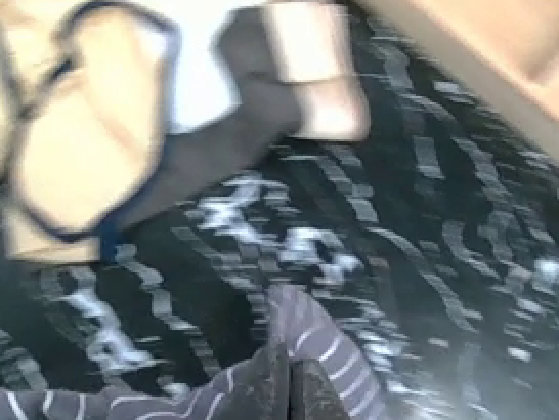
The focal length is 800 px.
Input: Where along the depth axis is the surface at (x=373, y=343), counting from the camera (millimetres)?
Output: 474mm
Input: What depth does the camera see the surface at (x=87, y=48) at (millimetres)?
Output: 486mm
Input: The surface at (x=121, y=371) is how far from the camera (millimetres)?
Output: 475mm
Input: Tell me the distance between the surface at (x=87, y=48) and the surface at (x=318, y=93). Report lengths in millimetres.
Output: 141mm
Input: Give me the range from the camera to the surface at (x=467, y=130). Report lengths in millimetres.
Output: 504mm
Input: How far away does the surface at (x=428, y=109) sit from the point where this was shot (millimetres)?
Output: 508mm
